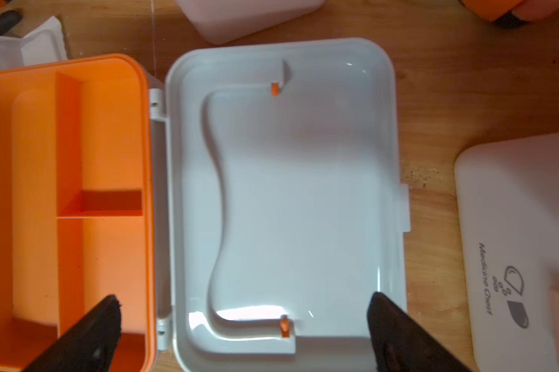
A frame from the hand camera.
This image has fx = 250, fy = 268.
Input: Which one are the fingertips closer to: the orange tray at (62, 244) or the lid at (289, 210)?
Options: the lid | the orange tray
Output: the lid
